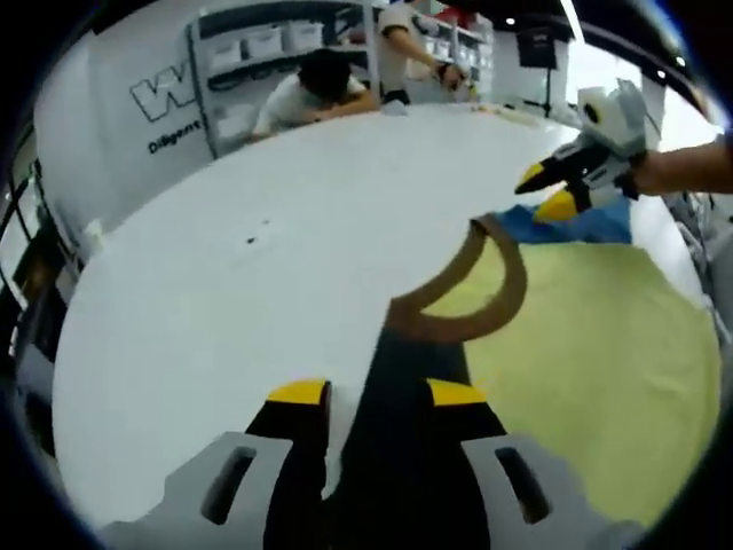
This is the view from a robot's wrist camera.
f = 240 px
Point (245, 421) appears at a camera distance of 15.1 cm.
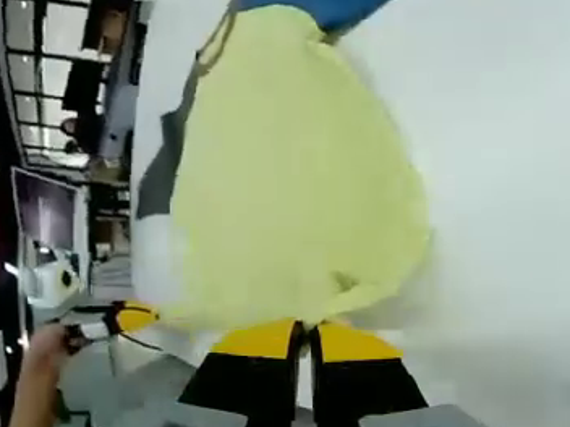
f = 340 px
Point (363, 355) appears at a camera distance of 9.3 cm.
